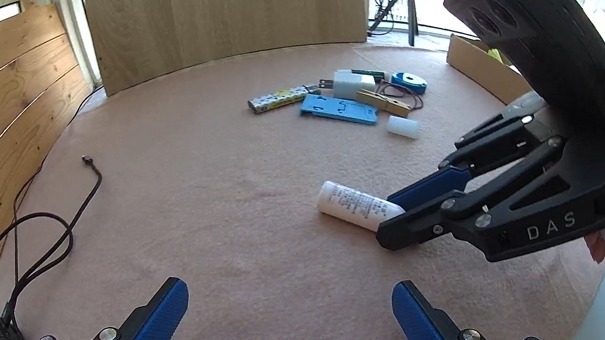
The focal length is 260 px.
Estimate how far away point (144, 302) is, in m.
0.130
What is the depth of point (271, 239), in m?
0.157
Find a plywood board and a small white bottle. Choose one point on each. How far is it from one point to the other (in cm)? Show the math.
Plywood board: at (162, 25), depth ≈ 34.2 cm
Small white bottle: at (343, 202), depth ≈ 15.5 cm
Offset across the image ≈ 42.3 cm
Depth offset = 34.2 - 15.5 = 18.7 cm
Straight-line distance = √(offset across the image² + depth offset²) = √(42.3² + 18.7²) = 46.2 cm
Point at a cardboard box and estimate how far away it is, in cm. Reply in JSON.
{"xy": [468, 55], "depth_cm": 32.0}
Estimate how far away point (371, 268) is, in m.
0.139
